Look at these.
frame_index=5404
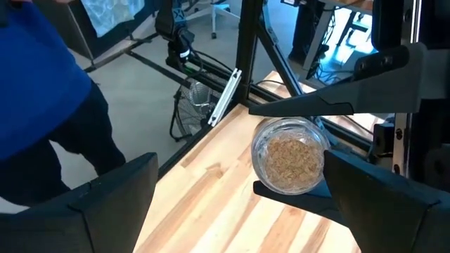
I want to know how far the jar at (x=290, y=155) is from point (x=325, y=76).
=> 187.8 centimeters
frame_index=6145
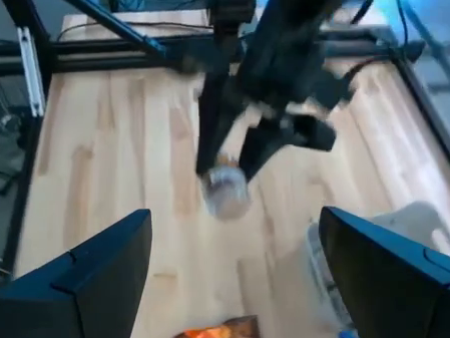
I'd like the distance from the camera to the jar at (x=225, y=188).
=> 29.9 centimeters
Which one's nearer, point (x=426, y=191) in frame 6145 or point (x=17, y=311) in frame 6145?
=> Point (x=17, y=311) in frame 6145
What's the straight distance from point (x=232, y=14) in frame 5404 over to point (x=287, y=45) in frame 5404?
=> 86.7 centimeters
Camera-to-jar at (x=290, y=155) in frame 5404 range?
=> 11.0 centimeters
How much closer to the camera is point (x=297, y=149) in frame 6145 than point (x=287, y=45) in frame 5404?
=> 158.7 centimeters
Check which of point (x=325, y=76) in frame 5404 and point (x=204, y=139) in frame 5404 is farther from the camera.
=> Point (x=325, y=76) in frame 5404
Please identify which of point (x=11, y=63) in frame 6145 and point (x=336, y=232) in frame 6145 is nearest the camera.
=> Point (x=336, y=232) in frame 6145
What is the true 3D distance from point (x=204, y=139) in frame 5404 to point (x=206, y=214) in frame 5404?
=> 17.6 centimeters
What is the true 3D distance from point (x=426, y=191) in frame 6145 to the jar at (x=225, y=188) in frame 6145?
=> 43.2 centimeters
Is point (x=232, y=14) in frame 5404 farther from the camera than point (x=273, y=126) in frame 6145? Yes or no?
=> Yes
